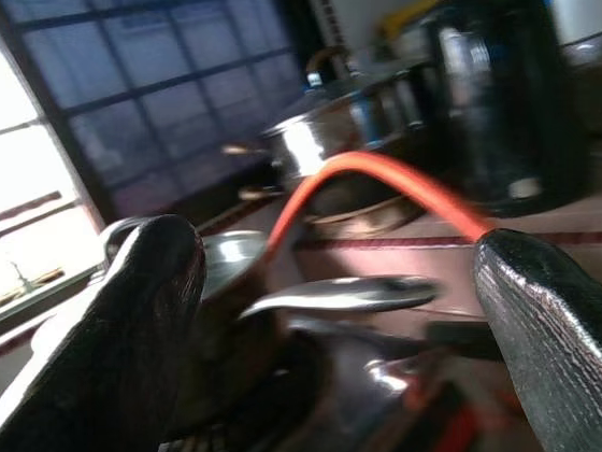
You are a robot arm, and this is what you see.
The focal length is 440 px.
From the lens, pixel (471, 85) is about 0.446 metres away.
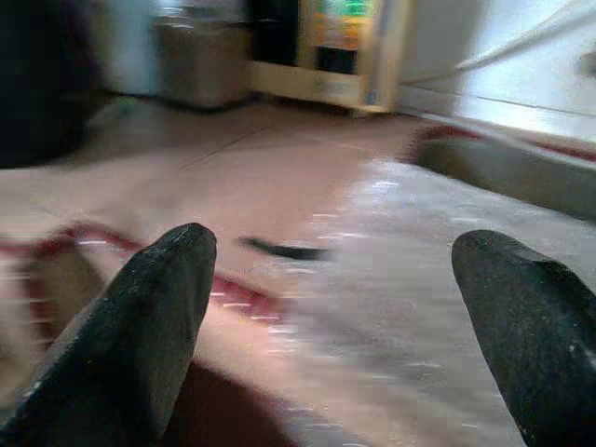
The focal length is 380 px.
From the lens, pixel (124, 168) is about 0.350 metres away.
